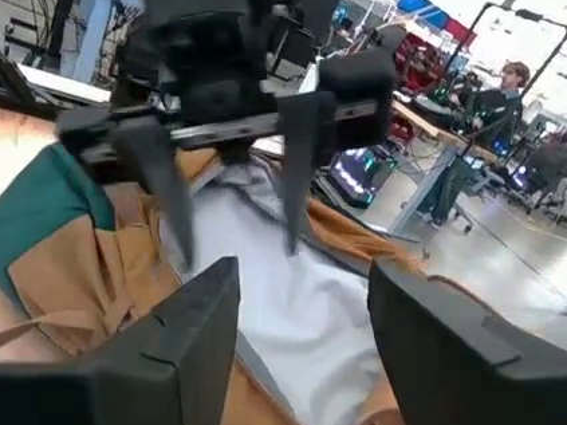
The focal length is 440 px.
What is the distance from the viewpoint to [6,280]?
305 millimetres

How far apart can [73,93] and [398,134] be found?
3.709 metres

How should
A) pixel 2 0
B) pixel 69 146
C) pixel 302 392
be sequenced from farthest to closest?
1. pixel 2 0
2. pixel 302 392
3. pixel 69 146

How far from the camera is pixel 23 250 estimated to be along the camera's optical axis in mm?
311

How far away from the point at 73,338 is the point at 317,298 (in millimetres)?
222

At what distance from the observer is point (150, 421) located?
4.6cm

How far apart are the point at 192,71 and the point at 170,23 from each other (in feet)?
0.117

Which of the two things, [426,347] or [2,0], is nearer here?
[426,347]

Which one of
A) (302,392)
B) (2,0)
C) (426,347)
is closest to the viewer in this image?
(426,347)

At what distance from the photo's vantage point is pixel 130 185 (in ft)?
1.177

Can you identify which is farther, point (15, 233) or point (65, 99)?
point (65, 99)

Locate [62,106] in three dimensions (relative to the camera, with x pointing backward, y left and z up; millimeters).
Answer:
(-581, 306, 146)

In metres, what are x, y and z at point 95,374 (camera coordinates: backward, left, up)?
(-0.034, 0.015, -0.013)

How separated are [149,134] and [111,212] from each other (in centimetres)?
14.5

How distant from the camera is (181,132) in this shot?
24.3cm

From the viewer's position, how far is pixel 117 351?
0.060 meters

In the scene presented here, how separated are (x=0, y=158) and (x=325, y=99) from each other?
0.412 m

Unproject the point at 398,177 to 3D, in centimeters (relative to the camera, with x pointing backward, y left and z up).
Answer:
(-394.0, -102.8, 31.4)

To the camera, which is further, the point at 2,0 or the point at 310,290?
the point at 2,0

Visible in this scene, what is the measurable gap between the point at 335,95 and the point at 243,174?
24.5 centimetres

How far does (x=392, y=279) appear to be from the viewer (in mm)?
92

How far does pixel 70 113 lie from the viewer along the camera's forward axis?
0.786 ft

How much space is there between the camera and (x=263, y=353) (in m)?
0.349
